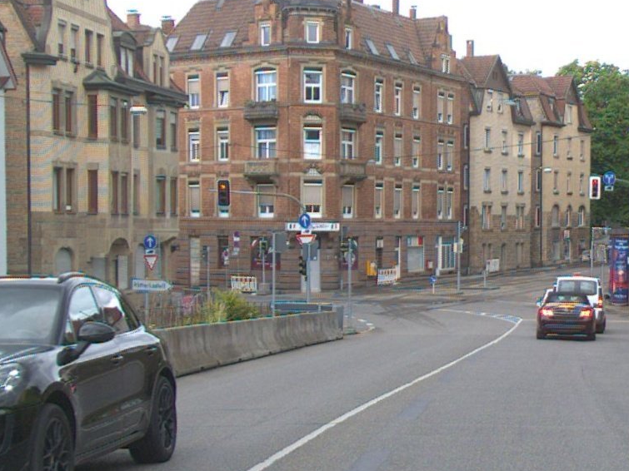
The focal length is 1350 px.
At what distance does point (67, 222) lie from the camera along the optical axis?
61.8 metres

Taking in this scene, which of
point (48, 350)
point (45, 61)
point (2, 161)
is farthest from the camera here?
point (45, 61)

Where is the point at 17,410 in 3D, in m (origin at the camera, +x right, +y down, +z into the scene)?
(-1.98, 1.13, 9.40)

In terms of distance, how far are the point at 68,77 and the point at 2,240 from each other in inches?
368

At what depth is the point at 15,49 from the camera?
59707 millimetres

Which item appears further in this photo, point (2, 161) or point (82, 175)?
point (82, 175)

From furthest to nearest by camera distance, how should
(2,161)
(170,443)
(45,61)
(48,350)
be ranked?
(45,61), (2,161), (170,443), (48,350)

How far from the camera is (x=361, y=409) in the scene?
53.4 feet

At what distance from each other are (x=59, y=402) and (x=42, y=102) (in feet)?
169

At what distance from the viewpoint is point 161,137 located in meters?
72.2

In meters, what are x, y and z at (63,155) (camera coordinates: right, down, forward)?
(-10.81, -3.32, 61.20)

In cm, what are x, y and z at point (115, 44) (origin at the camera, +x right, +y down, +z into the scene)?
(-937, -869, 6703)

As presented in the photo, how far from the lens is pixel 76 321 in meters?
11.6

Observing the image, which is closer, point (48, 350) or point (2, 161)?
point (48, 350)

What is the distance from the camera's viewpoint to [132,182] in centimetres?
6690

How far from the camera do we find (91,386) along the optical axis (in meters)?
10.3

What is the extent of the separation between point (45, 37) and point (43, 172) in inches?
215

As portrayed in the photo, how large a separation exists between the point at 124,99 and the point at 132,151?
2.41 metres

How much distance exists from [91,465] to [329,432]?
422 centimetres

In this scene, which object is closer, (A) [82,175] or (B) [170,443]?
(B) [170,443]

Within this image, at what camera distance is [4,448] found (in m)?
9.25

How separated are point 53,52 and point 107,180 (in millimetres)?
7056

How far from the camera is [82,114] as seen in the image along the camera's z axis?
63338 millimetres
